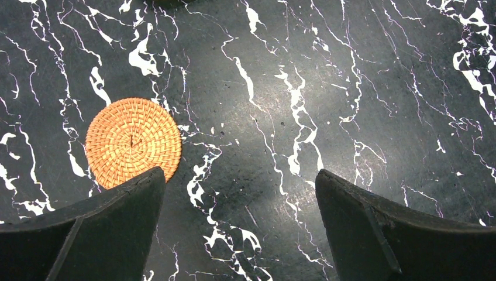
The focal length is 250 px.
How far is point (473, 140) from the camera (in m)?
0.271
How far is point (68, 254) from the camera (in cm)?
6.7
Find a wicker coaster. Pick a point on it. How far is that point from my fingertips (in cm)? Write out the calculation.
Where the fingertips would meet: at (239, 173), depth: about 14.9 cm
Wicker coaster: at (133, 136), depth: about 25.7 cm
Ahead = object depth - fingertip depth = 25.7 - 14.9 = 10.8 cm
Right of the fingertips: about -10.9 cm
Down from the fingertips: about -2.5 cm
Straight-line distance = sqrt(ahead^2 + right^2 + down^2) = sqrt(10.8^2 + (-10.9)^2 + (-2.5)^2) = 15.5 cm
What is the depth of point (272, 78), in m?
0.269
